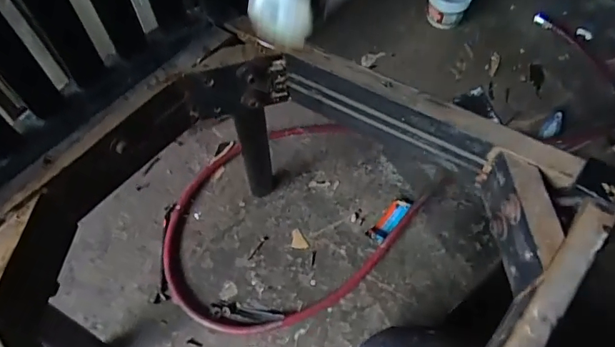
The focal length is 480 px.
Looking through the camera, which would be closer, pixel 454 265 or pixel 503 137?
pixel 503 137

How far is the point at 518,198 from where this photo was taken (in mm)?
345

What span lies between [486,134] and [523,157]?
1.32 inches

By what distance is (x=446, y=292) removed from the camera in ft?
2.399

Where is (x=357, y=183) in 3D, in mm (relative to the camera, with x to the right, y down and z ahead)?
(88, 18, 833)

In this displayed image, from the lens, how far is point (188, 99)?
0.447 metres

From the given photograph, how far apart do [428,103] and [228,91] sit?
0.185 metres

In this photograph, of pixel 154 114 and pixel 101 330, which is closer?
pixel 154 114

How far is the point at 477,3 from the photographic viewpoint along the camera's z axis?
949 millimetres

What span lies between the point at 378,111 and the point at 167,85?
0.186 meters

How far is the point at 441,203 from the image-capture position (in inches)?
31.63

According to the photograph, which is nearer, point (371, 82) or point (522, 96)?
point (371, 82)

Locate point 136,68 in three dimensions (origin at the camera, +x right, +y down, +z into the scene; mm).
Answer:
(-150, -92, 421)

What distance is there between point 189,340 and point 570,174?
56.8 centimetres

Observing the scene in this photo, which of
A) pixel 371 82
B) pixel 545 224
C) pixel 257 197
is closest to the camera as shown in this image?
pixel 545 224

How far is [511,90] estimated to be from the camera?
907 mm

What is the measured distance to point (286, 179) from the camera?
2.752 feet

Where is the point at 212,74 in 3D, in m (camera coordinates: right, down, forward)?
(-0.085, -0.089, 0.429)

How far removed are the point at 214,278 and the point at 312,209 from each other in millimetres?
194

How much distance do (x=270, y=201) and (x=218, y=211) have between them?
90 mm

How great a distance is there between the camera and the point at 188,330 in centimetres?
71.3

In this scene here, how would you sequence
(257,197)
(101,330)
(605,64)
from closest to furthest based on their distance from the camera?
(101,330), (257,197), (605,64)

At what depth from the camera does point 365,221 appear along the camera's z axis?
0.796 metres
